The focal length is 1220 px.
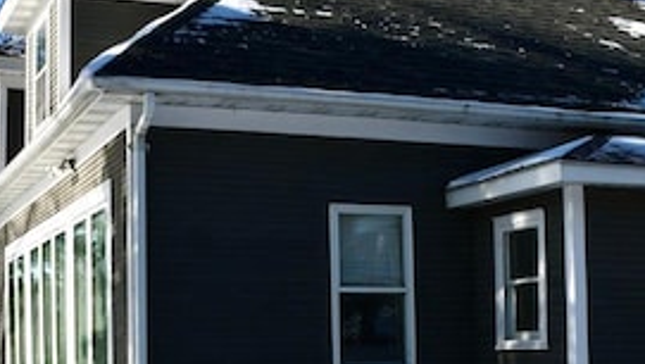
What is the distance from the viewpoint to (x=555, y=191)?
9.63 meters

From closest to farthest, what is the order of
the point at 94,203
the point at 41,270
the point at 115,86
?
the point at 115,86 → the point at 94,203 → the point at 41,270

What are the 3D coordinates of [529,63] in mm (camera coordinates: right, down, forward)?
(1912, -1099, 11457)

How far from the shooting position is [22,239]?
46.2 ft

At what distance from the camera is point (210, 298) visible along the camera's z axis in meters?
9.64

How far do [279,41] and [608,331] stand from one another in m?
3.62

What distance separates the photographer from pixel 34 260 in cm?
1338

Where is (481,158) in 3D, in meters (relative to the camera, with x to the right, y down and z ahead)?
(1.39, -0.21, 10.79)

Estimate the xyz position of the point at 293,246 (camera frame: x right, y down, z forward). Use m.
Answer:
(-0.24, 0.53, 10.00)

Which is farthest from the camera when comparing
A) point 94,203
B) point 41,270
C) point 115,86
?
point 41,270

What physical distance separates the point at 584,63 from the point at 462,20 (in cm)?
126

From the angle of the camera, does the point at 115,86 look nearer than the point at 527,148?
Yes

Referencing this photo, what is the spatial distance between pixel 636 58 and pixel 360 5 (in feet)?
9.48

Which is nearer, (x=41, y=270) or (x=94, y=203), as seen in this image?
(x=94, y=203)

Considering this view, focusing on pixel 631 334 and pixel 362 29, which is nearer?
pixel 631 334

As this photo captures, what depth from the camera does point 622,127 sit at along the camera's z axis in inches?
431

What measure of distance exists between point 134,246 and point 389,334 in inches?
93.8

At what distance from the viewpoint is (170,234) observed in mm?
9545

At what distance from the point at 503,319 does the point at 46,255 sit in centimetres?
511

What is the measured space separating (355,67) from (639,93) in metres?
2.88

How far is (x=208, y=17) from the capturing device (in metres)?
10.5

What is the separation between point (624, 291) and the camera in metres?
9.54

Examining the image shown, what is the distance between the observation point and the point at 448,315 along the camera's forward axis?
10513 mm
